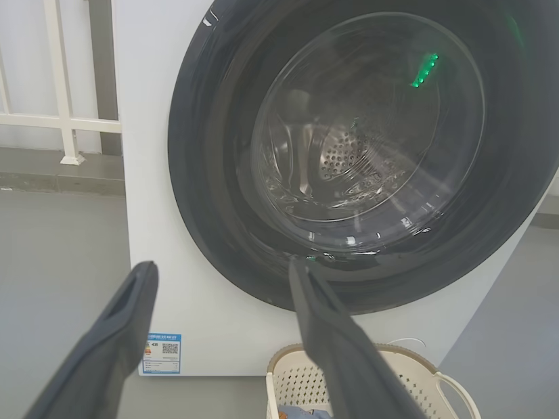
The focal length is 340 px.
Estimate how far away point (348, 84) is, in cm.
38.9
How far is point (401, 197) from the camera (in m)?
0.47
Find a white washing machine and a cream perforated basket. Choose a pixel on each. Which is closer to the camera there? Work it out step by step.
White washing machine: at (349, 112), depth ≈ 41.2 cm
Cream perforated basket: at (295, 376), depth ≈ 53.9 cm
Compare the depths: 41.2 < 53.9
Closer: white washing machine
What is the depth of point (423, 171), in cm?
45.0
